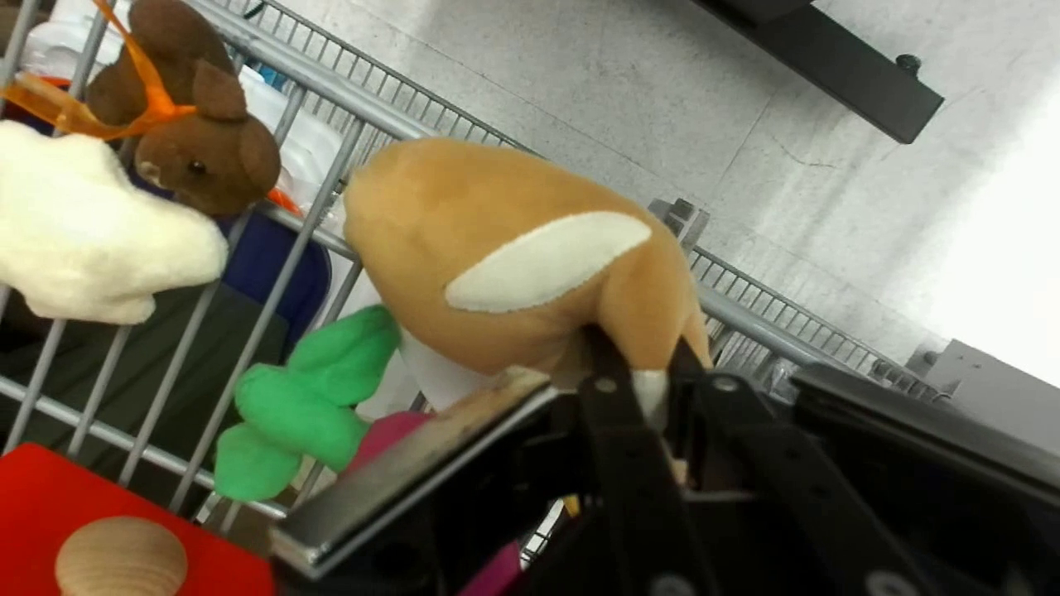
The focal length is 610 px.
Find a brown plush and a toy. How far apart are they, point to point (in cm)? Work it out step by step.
Brown plush: at (211, 178), depth ≈ 16.9 cm
Toy: at (489, 207), depth ≈ 15.1 cm
Difference across the image ≈ 7.9 cm
Depth difference = 16.9 - 15.1 = 1.8 cm
Distance = √(difference across the image² + depth difference²) = √(7.9² + 1.8²) = 8.1 cm
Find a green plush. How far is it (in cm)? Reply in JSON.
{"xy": [302, 409], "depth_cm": 19.5}
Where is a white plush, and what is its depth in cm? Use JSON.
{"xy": [100, 232], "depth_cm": 17.2}
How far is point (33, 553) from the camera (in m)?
0.177
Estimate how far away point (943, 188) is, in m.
0.929
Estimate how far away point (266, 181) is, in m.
0.177
